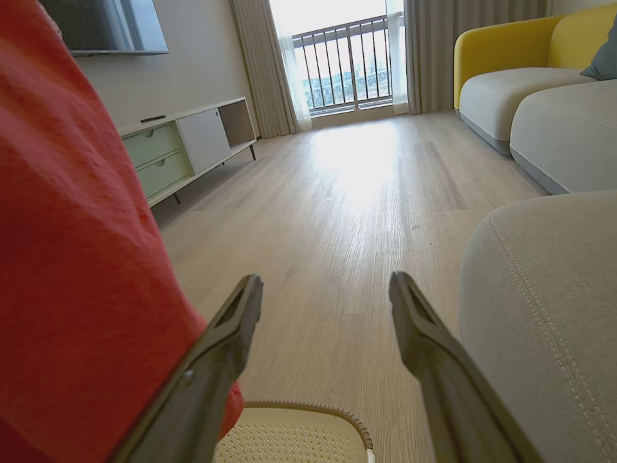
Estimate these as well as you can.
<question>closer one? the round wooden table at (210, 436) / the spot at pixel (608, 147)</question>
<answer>Not visible.</answer>
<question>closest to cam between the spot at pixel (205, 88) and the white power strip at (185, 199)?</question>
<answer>White power strip not visible.</answer>
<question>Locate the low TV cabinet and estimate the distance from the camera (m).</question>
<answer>(187, 145), 1.85 m</answer>
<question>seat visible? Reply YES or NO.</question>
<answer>YES.</answer>
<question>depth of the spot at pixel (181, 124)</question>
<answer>1.82 m.</answer>
